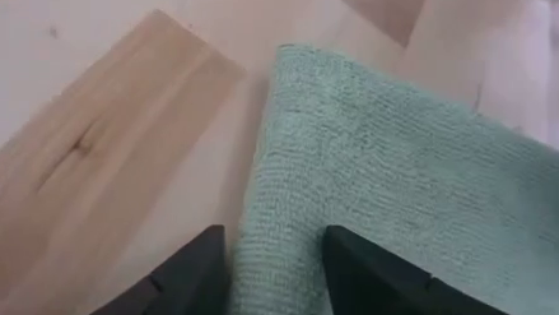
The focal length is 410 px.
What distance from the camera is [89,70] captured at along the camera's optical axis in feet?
0.374

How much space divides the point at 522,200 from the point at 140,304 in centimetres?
15.4

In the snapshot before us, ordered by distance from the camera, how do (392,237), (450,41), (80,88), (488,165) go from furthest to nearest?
(450,41)
(488,165)
(392,237)
(80,88)

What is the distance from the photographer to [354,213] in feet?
0.422

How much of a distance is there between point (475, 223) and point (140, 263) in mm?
115

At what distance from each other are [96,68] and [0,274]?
6.1cm

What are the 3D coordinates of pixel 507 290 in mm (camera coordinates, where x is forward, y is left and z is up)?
(147, -77, -45)

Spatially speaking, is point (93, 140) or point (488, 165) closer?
point (93, 140)

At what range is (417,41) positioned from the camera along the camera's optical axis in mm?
204

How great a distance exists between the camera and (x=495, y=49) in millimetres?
240

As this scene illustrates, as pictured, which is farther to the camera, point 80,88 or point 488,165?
point 488,165

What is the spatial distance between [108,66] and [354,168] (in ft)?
0.267

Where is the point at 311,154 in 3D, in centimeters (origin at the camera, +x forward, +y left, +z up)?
(12.6, -0.9, 0.1)

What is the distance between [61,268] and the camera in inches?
3.49

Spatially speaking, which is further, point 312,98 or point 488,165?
point 488,165

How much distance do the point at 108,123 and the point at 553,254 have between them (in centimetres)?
16.5

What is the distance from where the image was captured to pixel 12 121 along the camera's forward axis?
0.319ft

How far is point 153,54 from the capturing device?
12.7 centimetres

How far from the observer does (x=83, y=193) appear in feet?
0.322

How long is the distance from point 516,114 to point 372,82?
0.357 feet

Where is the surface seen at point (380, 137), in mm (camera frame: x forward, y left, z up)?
(144, -33, 7)

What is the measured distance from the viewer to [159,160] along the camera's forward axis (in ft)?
0.369

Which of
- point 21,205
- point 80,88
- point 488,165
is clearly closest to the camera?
point 21,205
